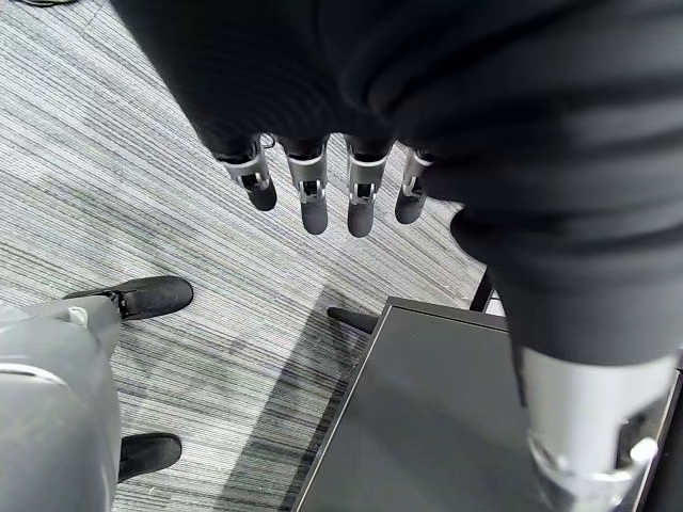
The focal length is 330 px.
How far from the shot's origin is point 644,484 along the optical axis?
23.2cm

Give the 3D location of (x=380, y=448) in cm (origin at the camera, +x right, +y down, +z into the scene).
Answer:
(3.9, 21.2, 41.2)

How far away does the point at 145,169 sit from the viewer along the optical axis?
51.7cm

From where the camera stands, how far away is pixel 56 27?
1.458 ft

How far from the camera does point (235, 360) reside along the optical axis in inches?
24.69

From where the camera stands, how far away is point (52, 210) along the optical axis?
0.467 m

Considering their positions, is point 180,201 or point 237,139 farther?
point 180,201

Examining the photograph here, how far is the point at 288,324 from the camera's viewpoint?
2.209 feet

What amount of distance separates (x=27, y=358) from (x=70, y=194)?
15.32 inches

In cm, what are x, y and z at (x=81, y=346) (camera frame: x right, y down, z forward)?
(-20.1, 5.2, 25.1)

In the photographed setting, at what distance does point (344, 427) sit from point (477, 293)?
0.604 metres

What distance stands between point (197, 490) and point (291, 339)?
318 mm

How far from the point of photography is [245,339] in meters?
0.632

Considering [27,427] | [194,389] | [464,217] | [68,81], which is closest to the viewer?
[464,217]

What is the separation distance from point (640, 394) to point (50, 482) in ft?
0.683

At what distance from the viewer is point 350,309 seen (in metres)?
0.746

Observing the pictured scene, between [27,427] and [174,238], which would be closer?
[27,427]

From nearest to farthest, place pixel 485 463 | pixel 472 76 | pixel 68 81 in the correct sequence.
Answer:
pixel 472 76 < pixel 485 463 < pixel 68 81

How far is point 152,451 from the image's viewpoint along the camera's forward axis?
0.540 metres

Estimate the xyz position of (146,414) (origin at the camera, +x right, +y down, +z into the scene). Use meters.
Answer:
(-0.337, 0.231, 0.560)

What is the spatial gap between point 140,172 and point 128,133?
0.056 m

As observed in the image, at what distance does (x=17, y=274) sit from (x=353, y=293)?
0.550 meters

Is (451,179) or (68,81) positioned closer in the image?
(451,179)
